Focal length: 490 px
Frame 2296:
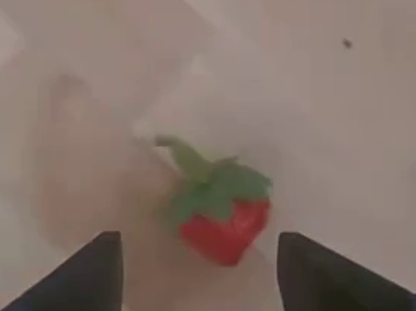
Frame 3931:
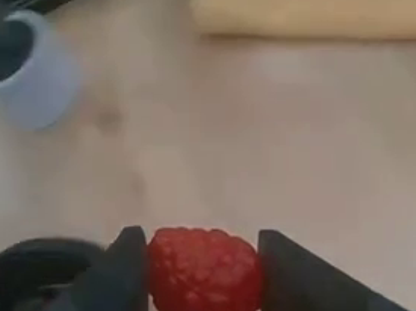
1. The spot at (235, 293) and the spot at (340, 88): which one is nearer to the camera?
The spot at (235, 293)
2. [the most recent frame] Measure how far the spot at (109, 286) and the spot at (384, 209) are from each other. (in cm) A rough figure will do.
About 32 centimeters
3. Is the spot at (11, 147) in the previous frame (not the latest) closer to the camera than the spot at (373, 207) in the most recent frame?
Yep
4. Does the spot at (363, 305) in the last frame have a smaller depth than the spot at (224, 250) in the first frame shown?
Yep
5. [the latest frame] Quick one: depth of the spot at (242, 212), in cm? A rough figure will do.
About 39 centimeters
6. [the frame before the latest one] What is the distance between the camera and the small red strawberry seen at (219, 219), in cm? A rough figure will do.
About 15 centimeters
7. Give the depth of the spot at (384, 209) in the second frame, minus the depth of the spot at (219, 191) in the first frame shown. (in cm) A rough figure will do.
21 centimeters
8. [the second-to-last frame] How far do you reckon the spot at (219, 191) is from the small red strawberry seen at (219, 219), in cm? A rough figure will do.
About 1 centimeter
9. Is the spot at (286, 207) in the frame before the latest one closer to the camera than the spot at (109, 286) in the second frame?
Nope
